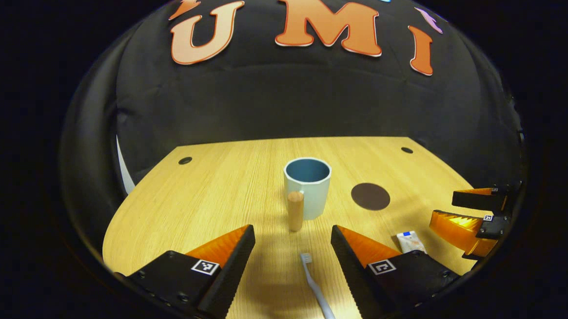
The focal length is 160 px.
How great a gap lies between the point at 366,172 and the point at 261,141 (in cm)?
40.2

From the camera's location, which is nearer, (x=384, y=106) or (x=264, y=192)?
(x=264, y=192)

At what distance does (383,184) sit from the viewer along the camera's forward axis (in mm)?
333

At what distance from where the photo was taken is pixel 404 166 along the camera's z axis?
39.2cm

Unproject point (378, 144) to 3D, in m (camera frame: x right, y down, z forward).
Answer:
(0.382, -0.072, 0.547)

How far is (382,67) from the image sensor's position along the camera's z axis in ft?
1.43

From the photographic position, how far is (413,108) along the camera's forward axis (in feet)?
1.65

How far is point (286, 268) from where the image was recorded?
7.07 inches

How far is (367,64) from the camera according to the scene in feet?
1.44

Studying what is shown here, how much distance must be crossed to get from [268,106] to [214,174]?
0.34 m

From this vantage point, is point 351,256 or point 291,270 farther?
point 291,270

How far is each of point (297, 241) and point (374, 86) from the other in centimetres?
66.2

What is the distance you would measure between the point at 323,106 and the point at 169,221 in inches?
24.97

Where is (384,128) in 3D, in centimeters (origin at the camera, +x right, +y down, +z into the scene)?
(45.4, -16.5, 59.2)

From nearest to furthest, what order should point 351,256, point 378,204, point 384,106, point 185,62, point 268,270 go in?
point 351,256
point 268,270
point 378,204
point 185,62
point 384,106

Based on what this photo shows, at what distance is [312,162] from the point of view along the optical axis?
0.28 metres

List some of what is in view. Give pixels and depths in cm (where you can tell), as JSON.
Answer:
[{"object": "dark brown round coaster", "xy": [370, 196], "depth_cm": 30.3}, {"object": "white plastic toothbrush", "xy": [317, 290]}, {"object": "light wooden desktop", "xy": [215, 192], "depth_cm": 34.5}, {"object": "blue band", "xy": [407, 234]}]

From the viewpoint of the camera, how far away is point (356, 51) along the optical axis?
0.41 meters
